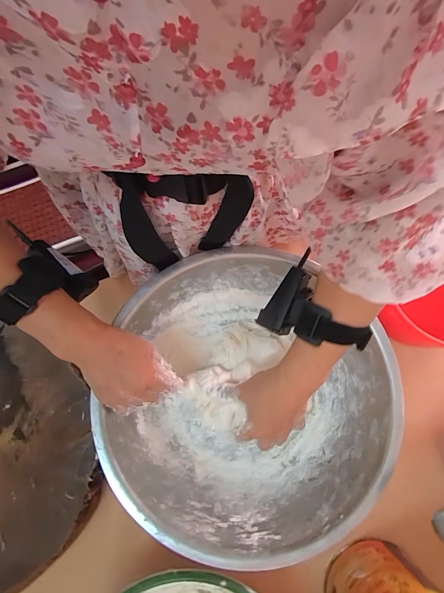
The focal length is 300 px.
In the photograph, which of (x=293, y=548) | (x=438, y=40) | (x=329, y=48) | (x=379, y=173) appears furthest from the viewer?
(x=293, y=548)

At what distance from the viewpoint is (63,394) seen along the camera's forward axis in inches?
15.60

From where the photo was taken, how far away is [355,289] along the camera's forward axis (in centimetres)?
22.9

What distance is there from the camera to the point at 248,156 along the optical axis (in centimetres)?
19.1

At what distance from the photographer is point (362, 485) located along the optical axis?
0.305 metres

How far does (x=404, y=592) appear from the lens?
10.60 inches

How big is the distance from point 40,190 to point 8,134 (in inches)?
30.11

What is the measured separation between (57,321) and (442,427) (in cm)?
49.5

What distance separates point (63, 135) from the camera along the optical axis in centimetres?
18.3

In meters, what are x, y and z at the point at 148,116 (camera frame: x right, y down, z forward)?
(-0.041, -0.099, 0.174)

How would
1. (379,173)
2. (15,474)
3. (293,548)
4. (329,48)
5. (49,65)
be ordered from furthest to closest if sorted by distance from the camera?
(15,474), (293,548), (379,173), (49,65), (329,48)

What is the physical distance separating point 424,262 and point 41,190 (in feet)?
3.038

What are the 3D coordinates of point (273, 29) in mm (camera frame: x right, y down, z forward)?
(23, -115, 137)

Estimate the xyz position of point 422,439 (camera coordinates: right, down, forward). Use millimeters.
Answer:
(280, 201, 393)

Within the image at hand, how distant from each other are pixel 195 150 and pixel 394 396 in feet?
1.056

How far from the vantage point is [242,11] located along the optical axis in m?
0.132

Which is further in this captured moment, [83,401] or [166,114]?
[83,401]

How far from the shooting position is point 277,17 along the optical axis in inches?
5.27

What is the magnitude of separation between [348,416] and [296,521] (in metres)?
0.141

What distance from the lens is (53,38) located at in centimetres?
14.1

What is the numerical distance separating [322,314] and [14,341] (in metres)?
0.412

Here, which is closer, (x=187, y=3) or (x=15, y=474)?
(x=187, y=3)

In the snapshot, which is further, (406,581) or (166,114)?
(406,581)
